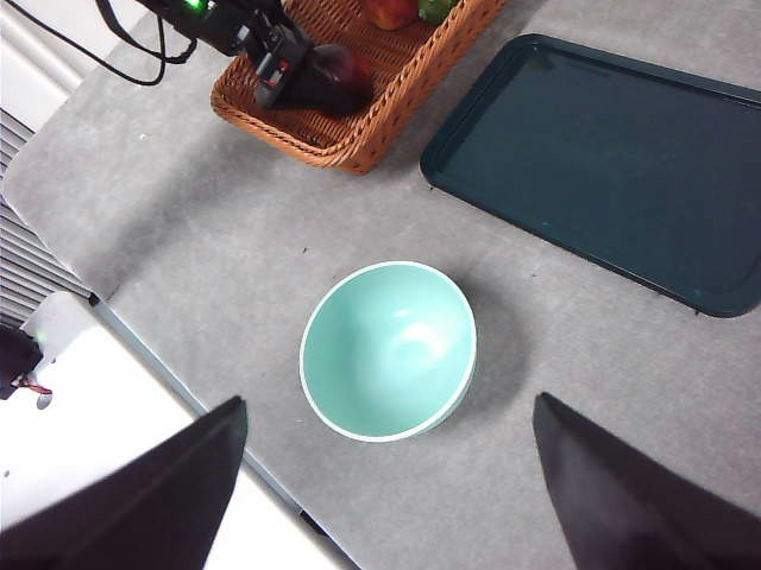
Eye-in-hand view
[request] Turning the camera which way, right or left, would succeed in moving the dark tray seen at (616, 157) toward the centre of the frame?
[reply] Right.
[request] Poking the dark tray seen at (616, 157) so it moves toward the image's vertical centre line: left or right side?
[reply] Right.
